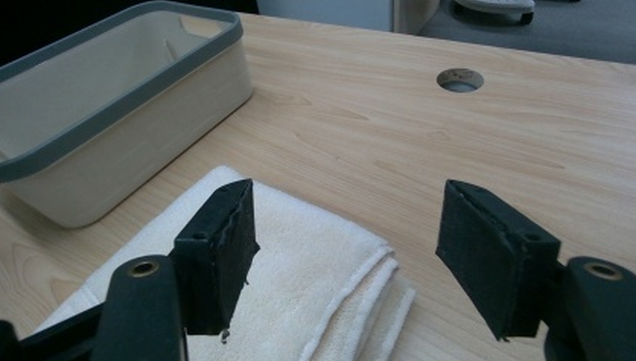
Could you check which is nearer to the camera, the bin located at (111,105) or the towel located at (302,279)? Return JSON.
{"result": "towel"}
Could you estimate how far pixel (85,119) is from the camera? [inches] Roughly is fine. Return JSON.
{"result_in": 10}
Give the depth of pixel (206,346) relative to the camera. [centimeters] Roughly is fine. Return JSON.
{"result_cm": 17}
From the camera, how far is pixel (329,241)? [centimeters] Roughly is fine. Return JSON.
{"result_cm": 19}
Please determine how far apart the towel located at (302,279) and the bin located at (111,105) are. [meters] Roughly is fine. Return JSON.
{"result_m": 0.21}
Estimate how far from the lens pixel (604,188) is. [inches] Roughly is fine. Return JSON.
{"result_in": 10}
